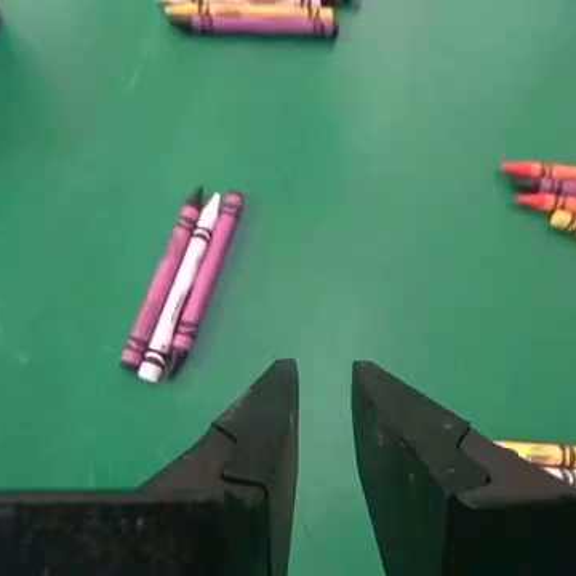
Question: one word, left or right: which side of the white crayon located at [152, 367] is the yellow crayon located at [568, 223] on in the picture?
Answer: right

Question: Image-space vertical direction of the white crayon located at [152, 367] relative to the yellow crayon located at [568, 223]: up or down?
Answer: down

